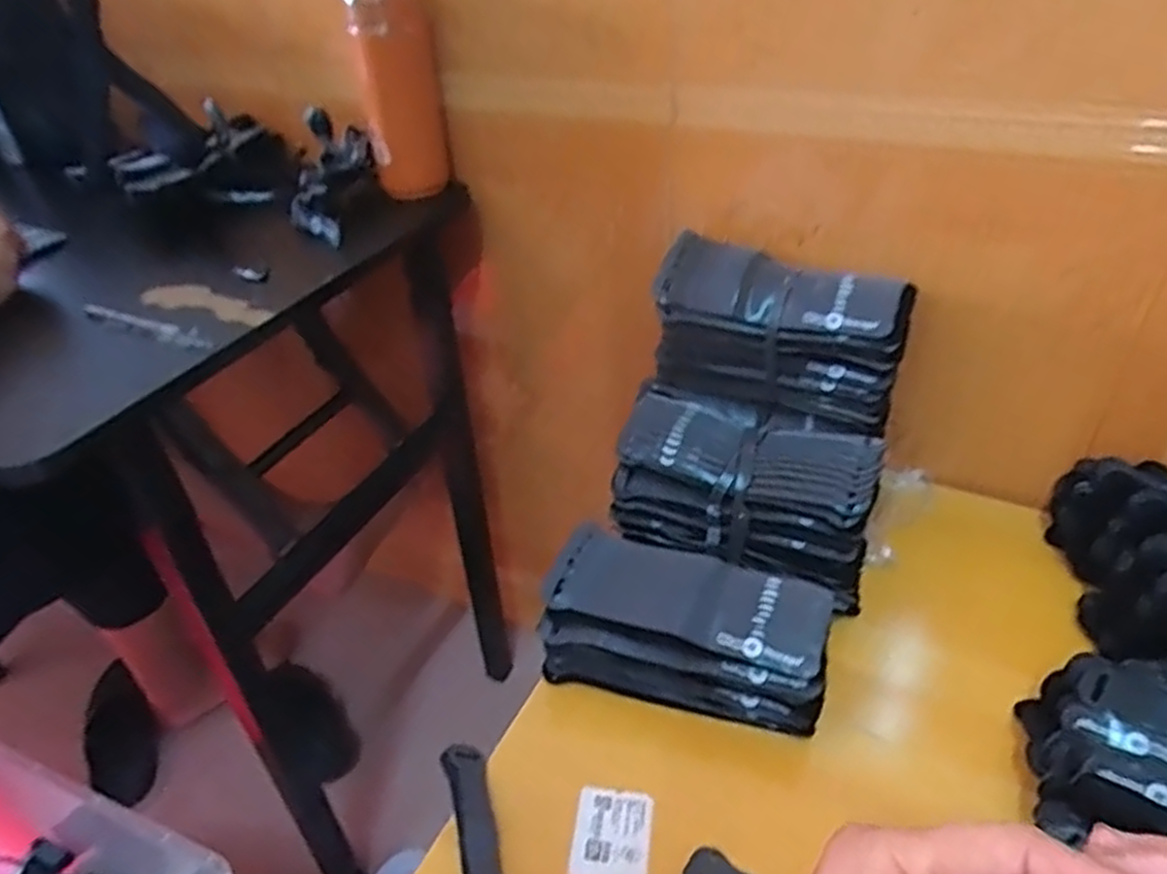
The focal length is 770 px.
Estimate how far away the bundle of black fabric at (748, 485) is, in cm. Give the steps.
Edges: (615, 467), (866, 526)
Real size ≈ 22.0 cm
Size in pixels = sqrt((866 - 615)^2 + (526 - 467)^2) = 258 px
Depth = focal length * real size / size in pixels = 770 * 22.0 / 258 = 65.7 cm
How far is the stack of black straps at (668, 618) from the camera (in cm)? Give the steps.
Edges: (542, 595), (826, 659)
Real size ≈ 21.7 cm
Size in pixels = sqrt((826 - 542)^2 + (659 - 595)^2) = 291 px
Depth = focal length * real size / size in pixels = 770 * 21.7 / 291 = 57.4 cm
